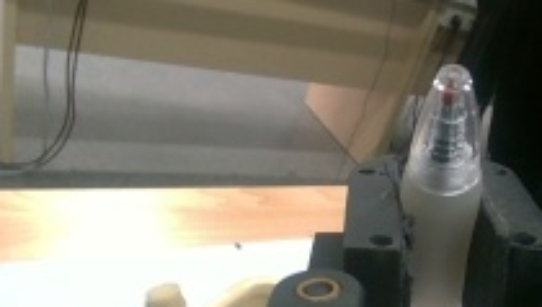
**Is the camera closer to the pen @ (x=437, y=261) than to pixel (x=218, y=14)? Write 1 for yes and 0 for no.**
1

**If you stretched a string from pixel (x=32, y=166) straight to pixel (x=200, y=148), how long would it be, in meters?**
About 0.47 m

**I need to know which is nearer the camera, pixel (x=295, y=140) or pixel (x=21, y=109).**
Pixel (x=21, y=109)

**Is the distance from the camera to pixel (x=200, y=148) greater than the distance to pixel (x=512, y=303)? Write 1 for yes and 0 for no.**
1

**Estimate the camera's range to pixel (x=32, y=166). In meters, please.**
About 1.55 m

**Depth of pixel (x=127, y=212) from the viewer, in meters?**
About 0.46 m

